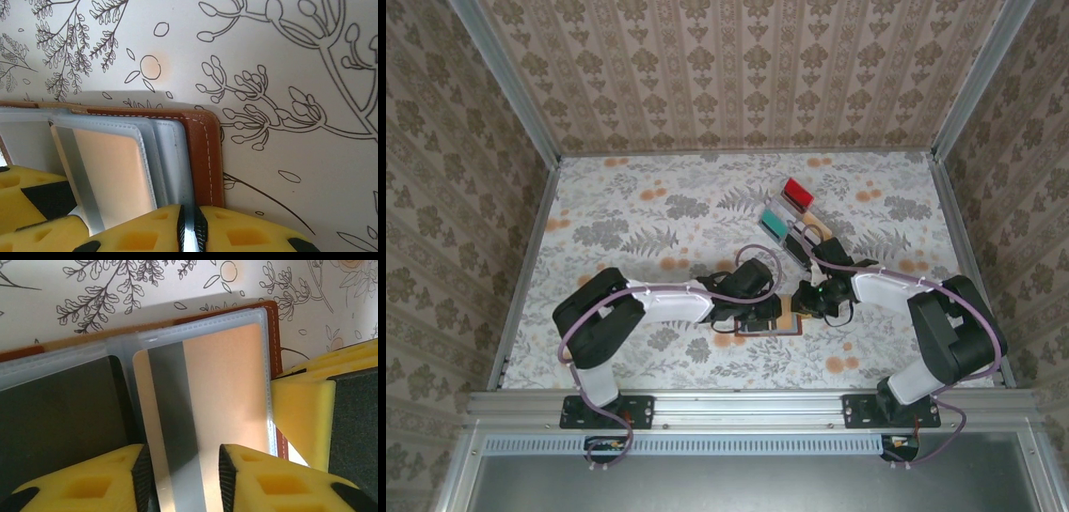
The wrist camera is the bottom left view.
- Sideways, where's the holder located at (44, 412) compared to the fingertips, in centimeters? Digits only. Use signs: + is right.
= -3.9
